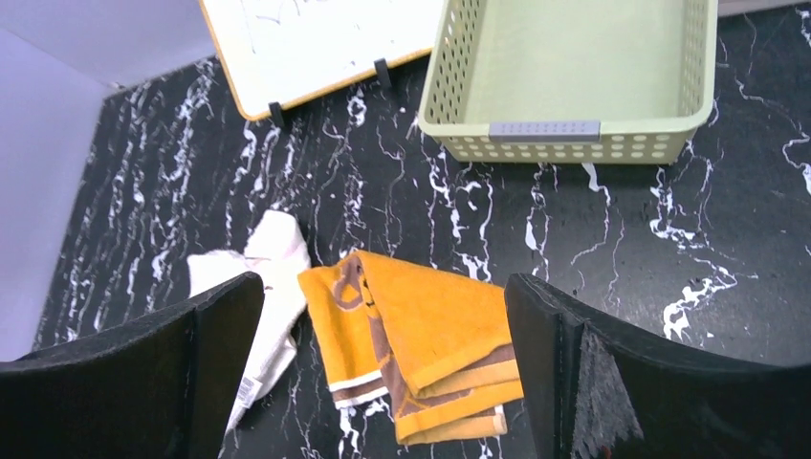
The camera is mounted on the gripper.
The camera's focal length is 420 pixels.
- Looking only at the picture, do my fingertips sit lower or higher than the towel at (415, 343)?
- The fingertips are higher in the picture.
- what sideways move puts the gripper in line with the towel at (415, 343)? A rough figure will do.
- Compared with the fingertips, the towel at (415, 343) sits off to the side by 17 mm right.
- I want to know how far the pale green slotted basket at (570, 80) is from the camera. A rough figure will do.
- The pale green slotted basket at (570, 80) is at a depth of 394 mm.
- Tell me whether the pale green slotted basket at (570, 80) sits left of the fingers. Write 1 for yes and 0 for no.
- 0
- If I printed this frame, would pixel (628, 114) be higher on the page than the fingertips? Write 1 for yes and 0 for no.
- 1.
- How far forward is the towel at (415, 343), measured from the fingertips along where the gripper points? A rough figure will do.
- The approach depth from the fingertips to the towel at (415, 343) is about 66 mm.
